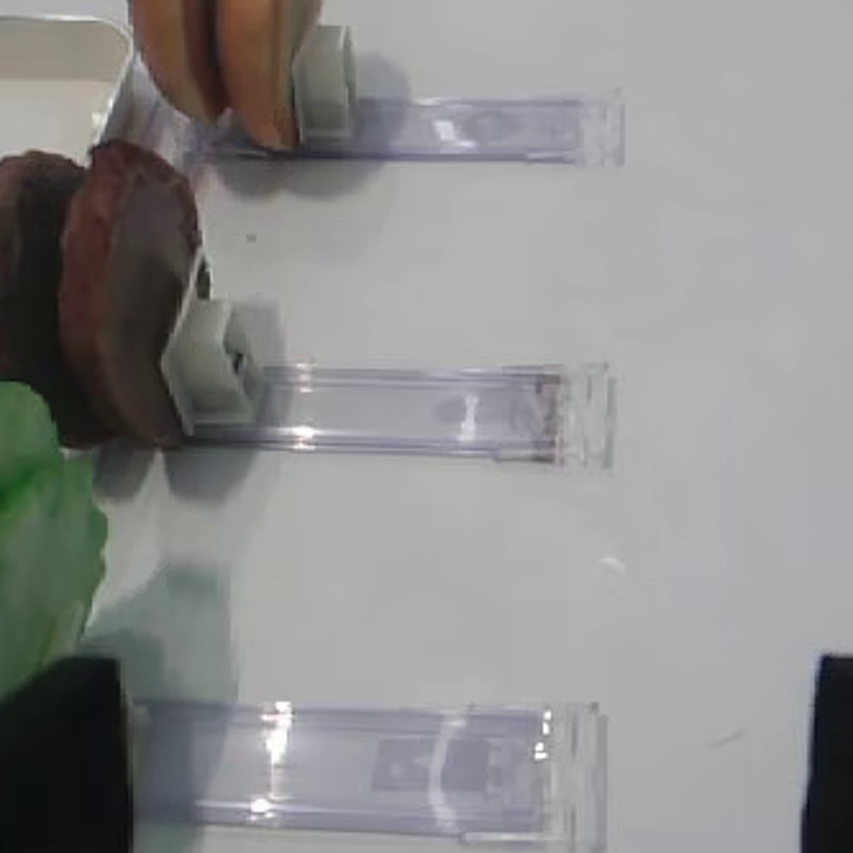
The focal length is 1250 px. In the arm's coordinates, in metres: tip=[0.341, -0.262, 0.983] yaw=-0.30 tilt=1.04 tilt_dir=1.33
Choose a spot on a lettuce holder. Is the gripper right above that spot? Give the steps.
Lettuce holder: pixel (370, 767)
Spot straight below the gripper: below the picture
Gap right in the picture ≈ -0.042 m
Gap up in the picture ≈ 0.092 m
Picture right, in the arm's axes = (cos(yaw), sin(yaw)) = (cos(-0.30), sin(-0.30)) = (0.955, -0.296)
Picture up, in the arm's axes = (-sin(yaw), cos(yaw)) = (0.296, 0.955)
Move = gap right * picture right + gap up * picture up = -0.042 * (0.955, -0.296) + 0.092 * (0.296, 0.955) = (-0.013, 0.100) m
Goal = tip + move = (0.341, -0.262) + (-0.013, 0.100) = (0.328, -0.162) m
Length of the move = sqrt((-0.013)^2 + 0.100^2) = 0.101 m
Lined up (within 0.02 m)? 0.101 >= 0.02, so no
